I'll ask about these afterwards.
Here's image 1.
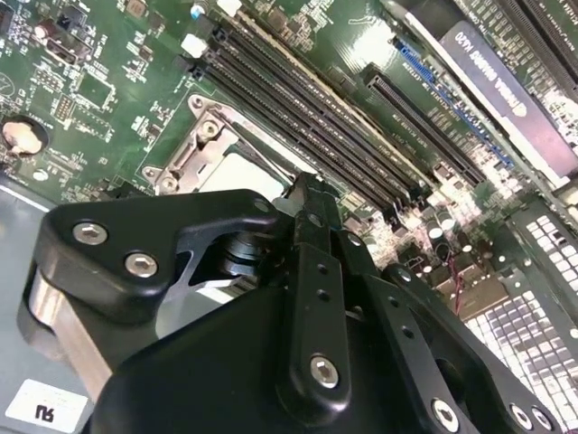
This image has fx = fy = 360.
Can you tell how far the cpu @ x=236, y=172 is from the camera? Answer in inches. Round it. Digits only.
8
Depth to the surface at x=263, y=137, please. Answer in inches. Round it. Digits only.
8
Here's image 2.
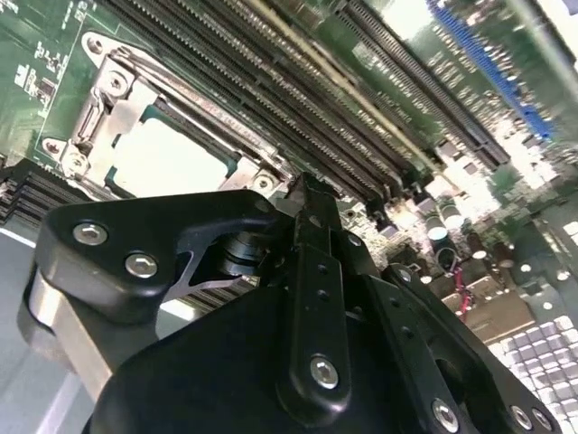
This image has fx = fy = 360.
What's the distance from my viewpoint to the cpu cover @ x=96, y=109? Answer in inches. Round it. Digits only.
6
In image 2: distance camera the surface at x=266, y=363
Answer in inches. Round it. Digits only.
3
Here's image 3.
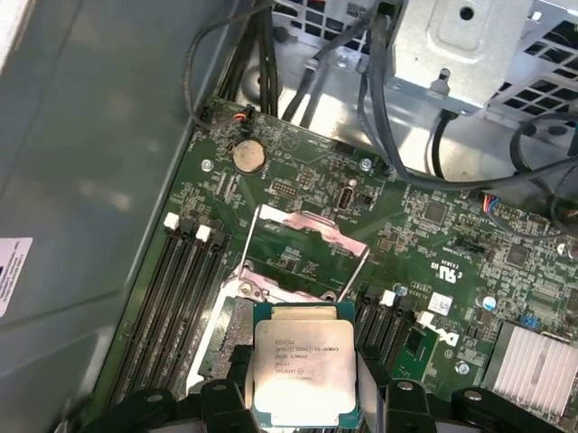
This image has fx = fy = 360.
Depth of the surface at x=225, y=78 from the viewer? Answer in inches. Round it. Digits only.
10
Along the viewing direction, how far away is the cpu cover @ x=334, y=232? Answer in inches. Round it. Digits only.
9
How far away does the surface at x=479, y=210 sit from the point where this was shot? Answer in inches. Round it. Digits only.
9
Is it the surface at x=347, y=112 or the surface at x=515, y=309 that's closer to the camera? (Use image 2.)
surface at x=347, y=112
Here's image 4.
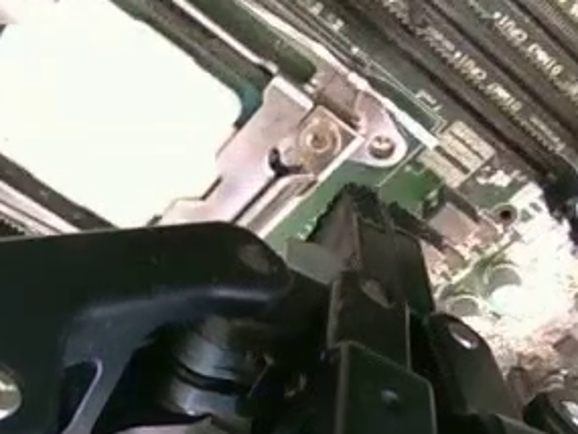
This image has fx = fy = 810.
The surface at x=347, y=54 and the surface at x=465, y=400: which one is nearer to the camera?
surface at x=465, y=400
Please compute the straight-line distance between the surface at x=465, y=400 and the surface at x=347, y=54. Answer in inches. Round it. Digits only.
3
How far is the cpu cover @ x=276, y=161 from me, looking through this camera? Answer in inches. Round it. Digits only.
7
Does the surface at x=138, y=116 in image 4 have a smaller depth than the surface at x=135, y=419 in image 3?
nope
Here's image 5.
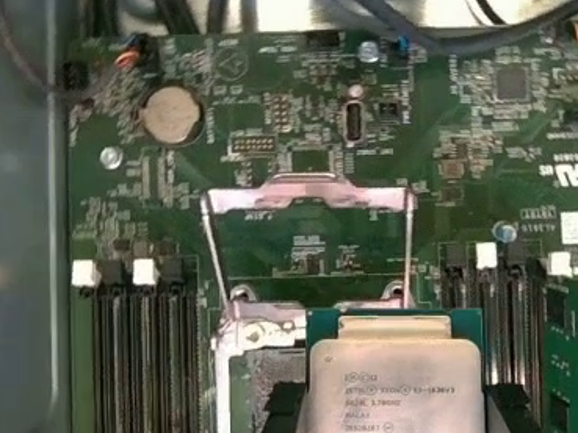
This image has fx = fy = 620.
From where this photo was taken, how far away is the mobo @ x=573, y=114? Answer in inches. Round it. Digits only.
8
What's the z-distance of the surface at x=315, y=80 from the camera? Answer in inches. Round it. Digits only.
9
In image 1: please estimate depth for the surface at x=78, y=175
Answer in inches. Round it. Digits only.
9
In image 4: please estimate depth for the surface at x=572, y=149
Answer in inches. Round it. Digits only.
6
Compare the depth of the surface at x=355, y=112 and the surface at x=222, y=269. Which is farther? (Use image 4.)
surface at x=355, y=112
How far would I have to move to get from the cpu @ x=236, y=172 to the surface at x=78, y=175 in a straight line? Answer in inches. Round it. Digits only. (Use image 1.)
4
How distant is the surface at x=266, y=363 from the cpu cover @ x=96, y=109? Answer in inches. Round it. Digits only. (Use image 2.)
5
